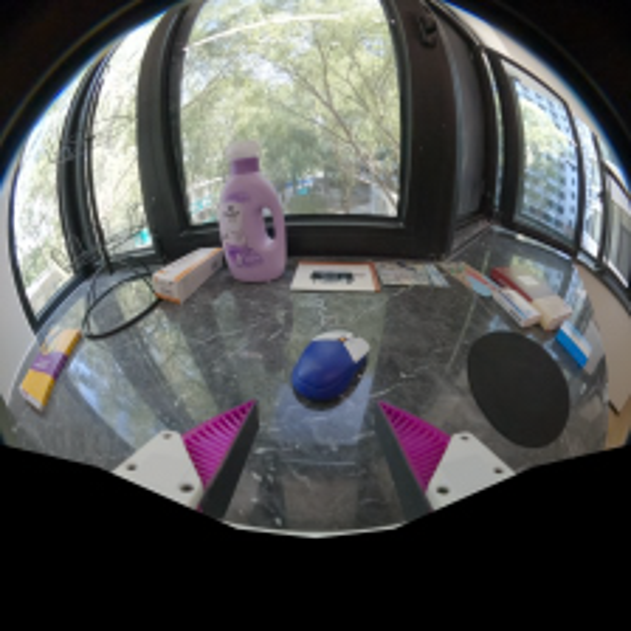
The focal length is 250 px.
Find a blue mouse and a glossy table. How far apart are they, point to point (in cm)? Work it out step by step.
Blue mouse: pixel (328, 367), depth ≈ 25.2 cm
Glossy table: pixel (170, 381), depth ≈ 27.5 cm
Offset across the image ≈ 20.7 cm
Depth offset = 27.5 - 25.2 = 2.3 cm
Total distance = √(offset across the image² + depth offset²) = √(20.7² + 2.3²) = 20.8 cm
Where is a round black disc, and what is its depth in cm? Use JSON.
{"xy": [519, 390], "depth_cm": 23.1}
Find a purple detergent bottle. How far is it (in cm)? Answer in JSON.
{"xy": [252, 221], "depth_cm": 40.6}
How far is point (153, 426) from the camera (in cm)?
21.7
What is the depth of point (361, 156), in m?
0.448
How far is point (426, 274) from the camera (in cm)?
48.8
